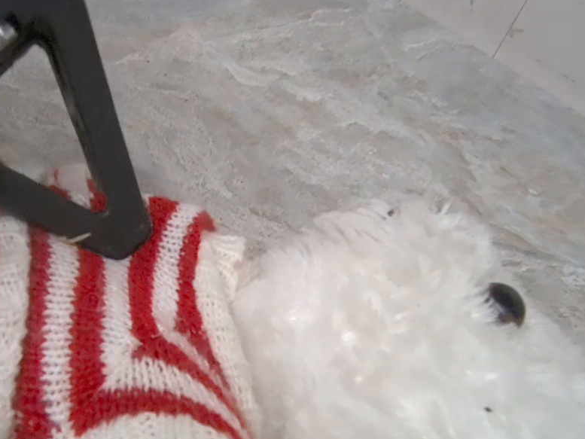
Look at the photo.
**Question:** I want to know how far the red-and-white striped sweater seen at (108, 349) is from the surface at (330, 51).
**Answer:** 43 cm

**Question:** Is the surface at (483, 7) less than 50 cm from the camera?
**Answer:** No

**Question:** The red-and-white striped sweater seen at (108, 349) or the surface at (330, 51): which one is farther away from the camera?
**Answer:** The surface at (330, 51)

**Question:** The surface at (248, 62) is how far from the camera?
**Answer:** 46 cm

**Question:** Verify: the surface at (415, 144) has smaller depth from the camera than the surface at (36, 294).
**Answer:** No

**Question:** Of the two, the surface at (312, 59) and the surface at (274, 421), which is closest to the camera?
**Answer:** The surface at (274, 421)

